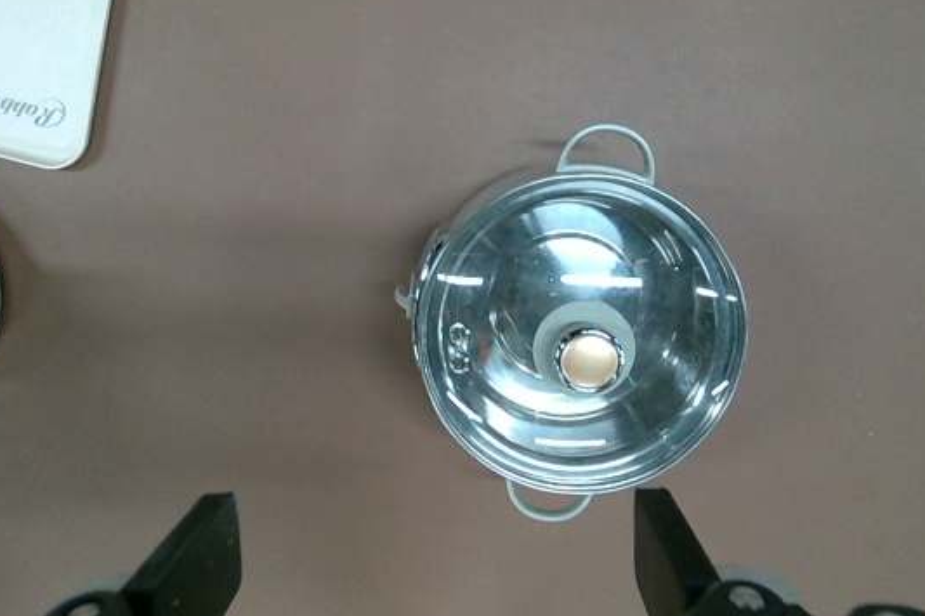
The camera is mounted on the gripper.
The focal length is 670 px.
| lateral correction for the pot at pixel (x=575, y=308) | right |
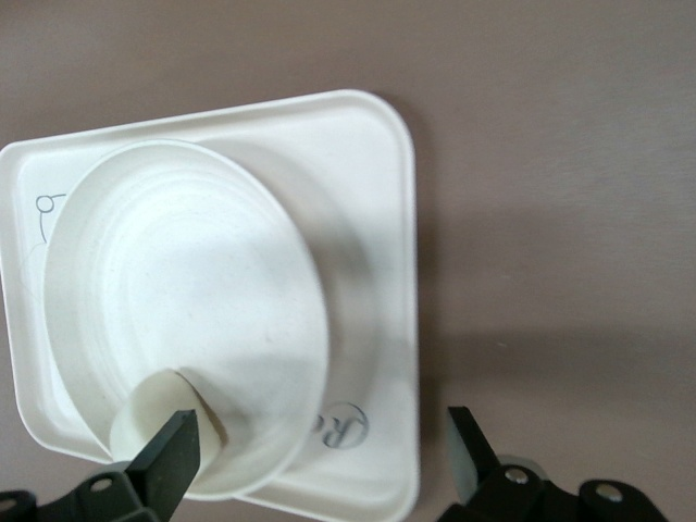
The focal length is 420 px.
| lateral correction for the plate at pixel (x=179, y=269) | left |
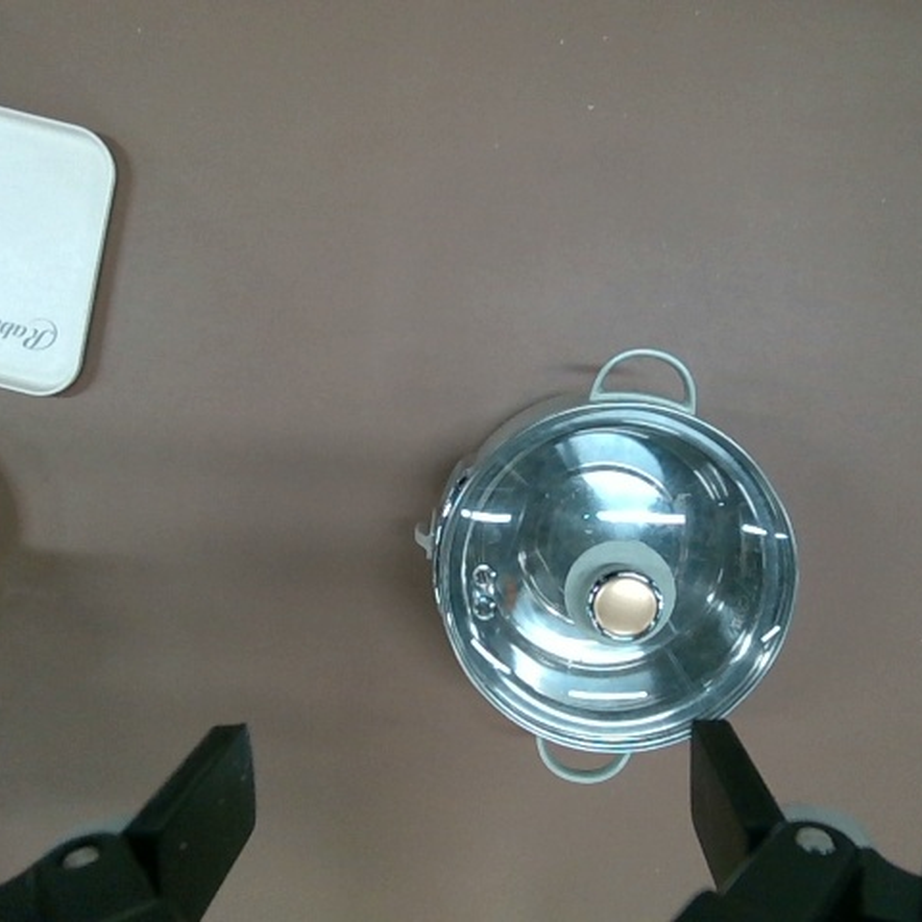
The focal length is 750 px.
| lateral correction for the pot at pixel (x=607, y=546) | right |
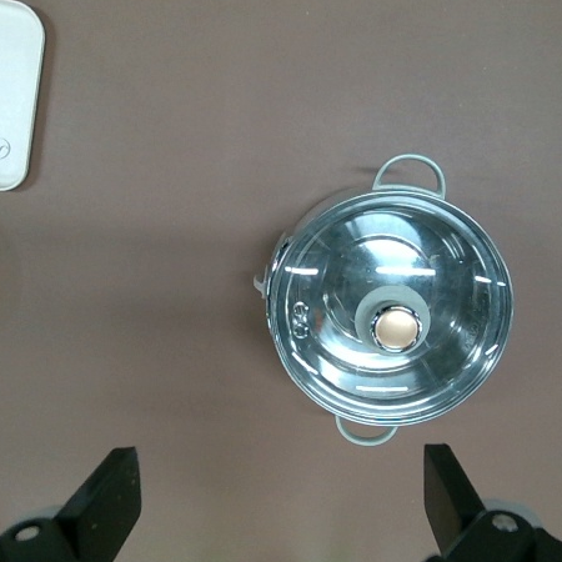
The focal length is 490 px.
| lateral correction for the pot at pixel (x=387, y=294) | right |
